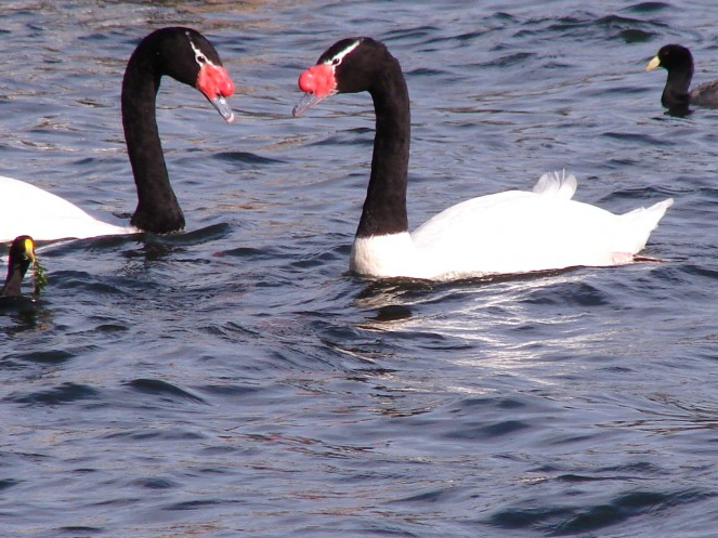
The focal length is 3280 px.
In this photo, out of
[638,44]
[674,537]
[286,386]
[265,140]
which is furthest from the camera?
[638,44]

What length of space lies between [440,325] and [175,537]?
21.6 feet

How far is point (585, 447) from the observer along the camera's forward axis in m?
14.8

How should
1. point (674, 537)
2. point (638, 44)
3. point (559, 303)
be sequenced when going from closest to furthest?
point (674, 537), point (559, 303), point (638, 44)

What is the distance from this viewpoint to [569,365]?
17.6m

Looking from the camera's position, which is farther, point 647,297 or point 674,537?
point 647,297

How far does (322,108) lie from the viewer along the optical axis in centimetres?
3244

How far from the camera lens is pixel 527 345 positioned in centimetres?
1831

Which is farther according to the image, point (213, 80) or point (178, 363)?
point (213, 80)

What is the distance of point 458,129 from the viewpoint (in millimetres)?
30247

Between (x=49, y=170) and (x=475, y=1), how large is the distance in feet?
42.1

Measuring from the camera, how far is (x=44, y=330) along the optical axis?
1857 centimetres

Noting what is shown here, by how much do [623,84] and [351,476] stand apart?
2100cm

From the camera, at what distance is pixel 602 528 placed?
1288cm

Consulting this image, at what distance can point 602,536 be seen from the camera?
502 inches

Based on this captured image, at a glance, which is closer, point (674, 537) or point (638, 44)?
point (674, 537)

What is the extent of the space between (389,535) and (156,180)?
452 inches

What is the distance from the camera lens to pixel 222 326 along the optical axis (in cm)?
1896

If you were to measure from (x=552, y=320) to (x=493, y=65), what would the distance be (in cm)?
1551

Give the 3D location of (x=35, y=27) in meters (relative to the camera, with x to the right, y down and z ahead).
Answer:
(-3.61, -2.69, 36.50)

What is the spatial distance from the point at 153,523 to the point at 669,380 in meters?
4.77

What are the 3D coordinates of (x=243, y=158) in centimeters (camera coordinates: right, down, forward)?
(-101, -96, 2861)

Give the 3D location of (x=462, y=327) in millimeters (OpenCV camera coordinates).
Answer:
(600, 338, 18921)
